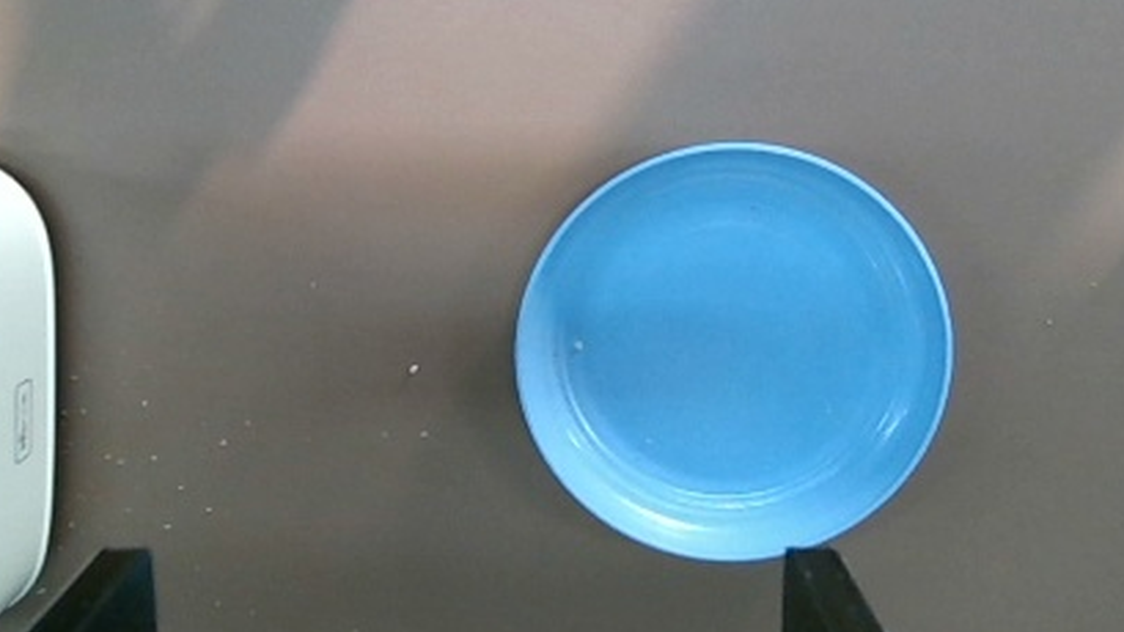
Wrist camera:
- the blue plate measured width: 199mm
